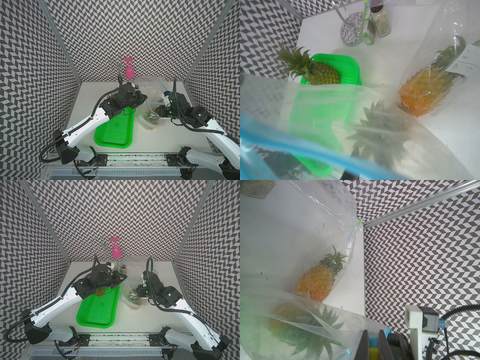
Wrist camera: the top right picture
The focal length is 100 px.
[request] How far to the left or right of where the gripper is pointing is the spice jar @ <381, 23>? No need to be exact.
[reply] That's 7 centimeters right.
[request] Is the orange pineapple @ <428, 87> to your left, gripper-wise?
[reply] No.
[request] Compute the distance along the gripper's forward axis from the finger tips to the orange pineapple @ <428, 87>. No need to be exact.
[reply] 15 centimeters more.
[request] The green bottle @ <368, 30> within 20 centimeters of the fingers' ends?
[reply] No.
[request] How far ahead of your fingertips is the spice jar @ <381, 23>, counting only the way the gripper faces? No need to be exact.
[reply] 36 centimeters.
